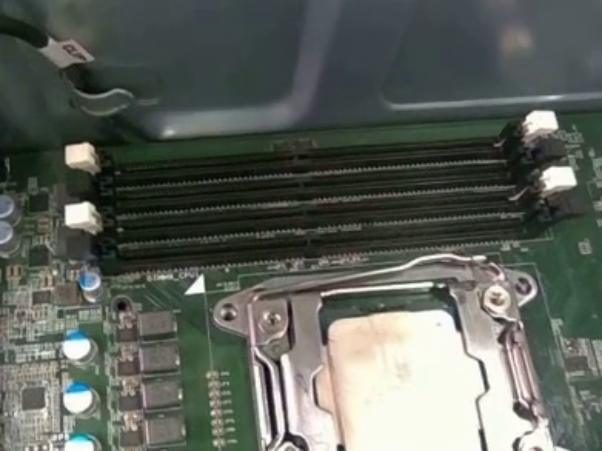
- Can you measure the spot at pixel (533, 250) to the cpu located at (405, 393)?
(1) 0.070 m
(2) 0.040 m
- (1) 0.070 m
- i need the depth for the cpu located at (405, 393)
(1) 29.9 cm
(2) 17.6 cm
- (2) 17.6 cm
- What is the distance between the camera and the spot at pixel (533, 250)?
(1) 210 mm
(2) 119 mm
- (1) 210 mm
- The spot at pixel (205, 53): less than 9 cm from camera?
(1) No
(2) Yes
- (1) No
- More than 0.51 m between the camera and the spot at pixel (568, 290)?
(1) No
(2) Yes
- (1) No
